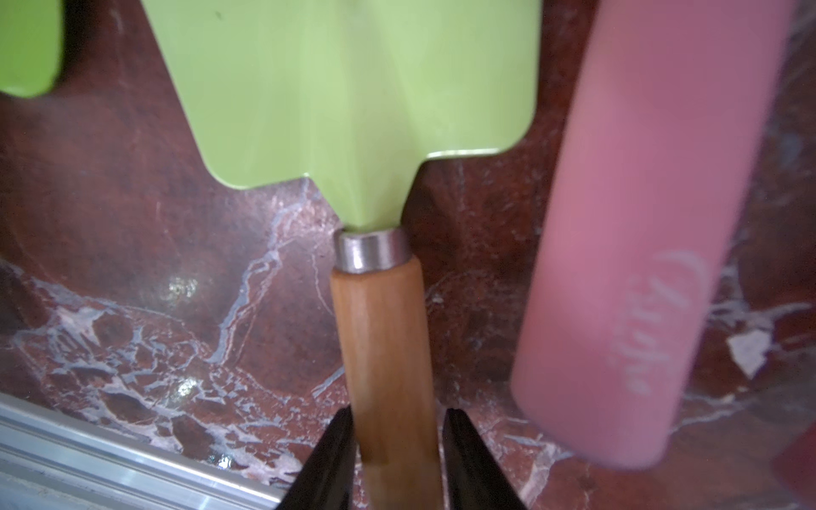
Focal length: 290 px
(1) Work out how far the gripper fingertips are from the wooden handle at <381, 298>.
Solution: 5.3 centimeters
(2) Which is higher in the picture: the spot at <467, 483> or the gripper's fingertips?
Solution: the gripper's fingertips
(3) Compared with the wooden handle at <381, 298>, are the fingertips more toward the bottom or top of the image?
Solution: bottom
